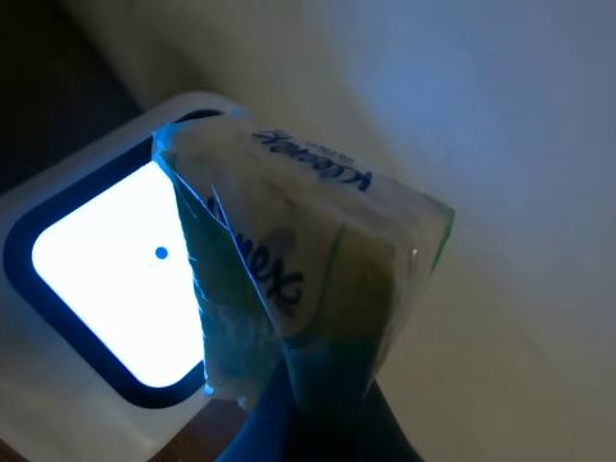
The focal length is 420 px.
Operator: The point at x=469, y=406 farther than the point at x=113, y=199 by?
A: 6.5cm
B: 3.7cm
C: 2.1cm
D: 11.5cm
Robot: D
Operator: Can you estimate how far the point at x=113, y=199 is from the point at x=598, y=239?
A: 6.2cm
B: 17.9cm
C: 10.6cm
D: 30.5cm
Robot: B
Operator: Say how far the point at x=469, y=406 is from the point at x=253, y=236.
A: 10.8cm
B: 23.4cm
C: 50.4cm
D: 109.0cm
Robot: B
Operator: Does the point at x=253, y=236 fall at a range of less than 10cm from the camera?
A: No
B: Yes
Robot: B
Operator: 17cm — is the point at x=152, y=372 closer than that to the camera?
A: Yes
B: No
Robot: A
